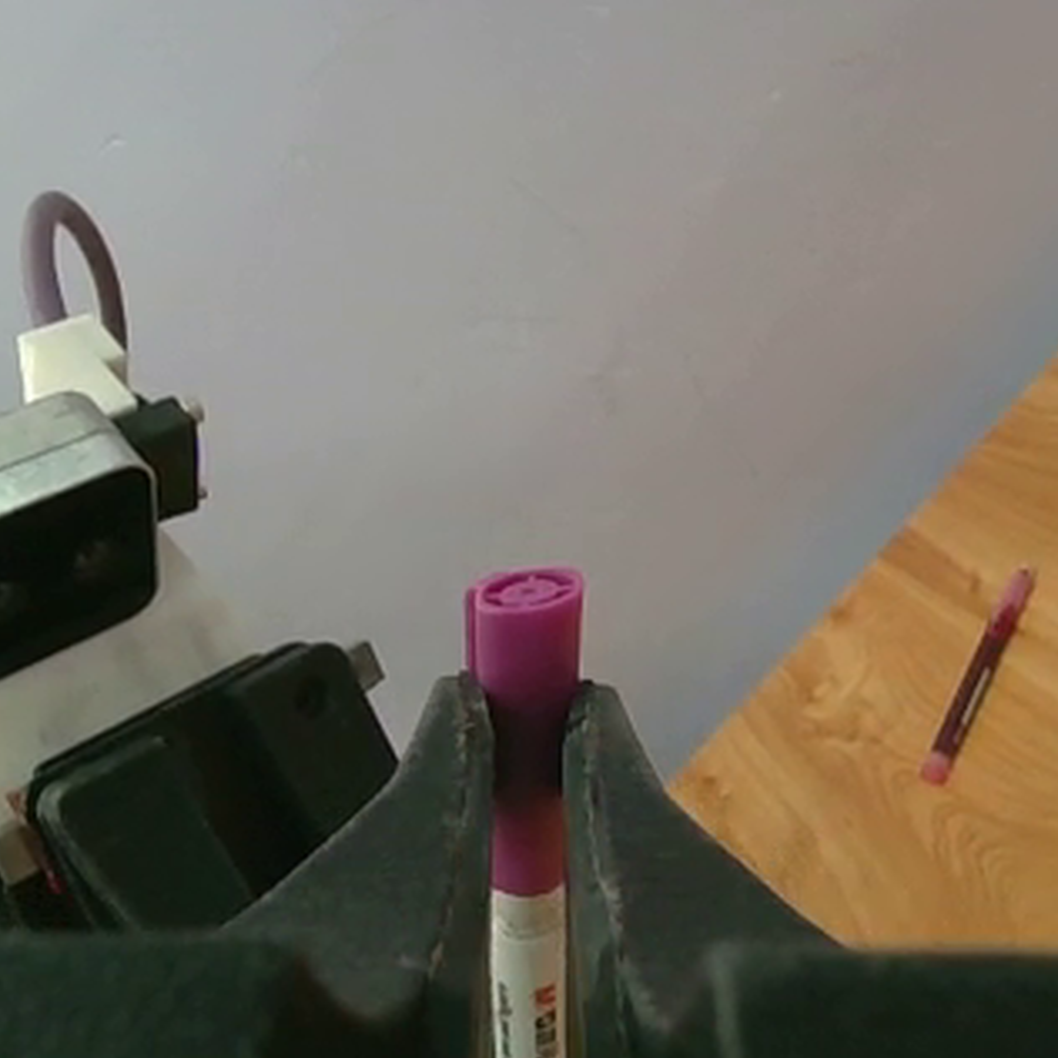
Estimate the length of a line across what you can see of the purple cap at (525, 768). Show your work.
Real size ~ 3.7 cm
Endpoints: (525, 570), (525, 895)
Apparent size = 895 - 570 = 325 px
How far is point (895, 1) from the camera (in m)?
0.741
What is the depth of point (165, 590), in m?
0.250
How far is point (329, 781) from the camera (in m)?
0.232
